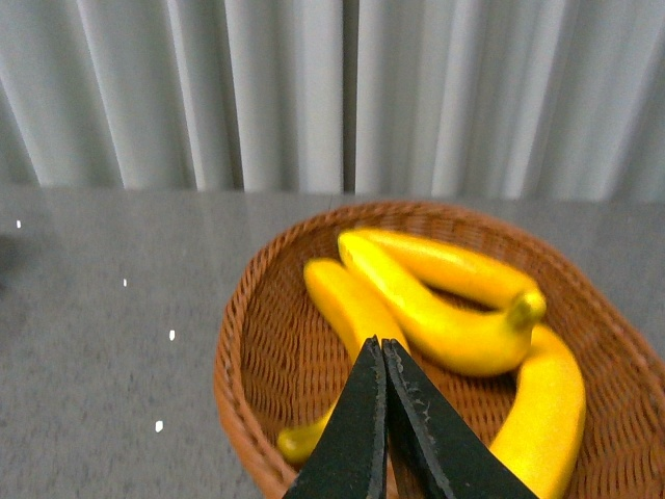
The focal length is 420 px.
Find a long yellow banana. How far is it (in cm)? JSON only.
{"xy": [444, 265], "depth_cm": 35.6}
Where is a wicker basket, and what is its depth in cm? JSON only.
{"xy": [283, 366], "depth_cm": 29.2}
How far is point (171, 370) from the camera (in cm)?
31.2
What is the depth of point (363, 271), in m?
0.343
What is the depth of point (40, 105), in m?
0.602
